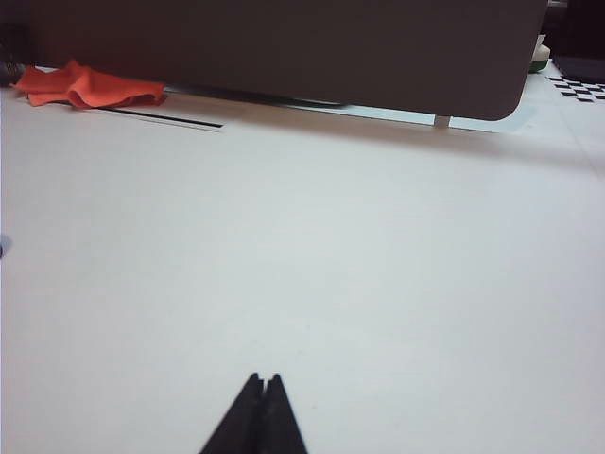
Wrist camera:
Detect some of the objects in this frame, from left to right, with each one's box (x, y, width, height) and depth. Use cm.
- orange cloth: [14, 60, 150, 48]; 70.9 cm
- black and white checkerboard: [548, 77, 57, 26]; 90.4 cm

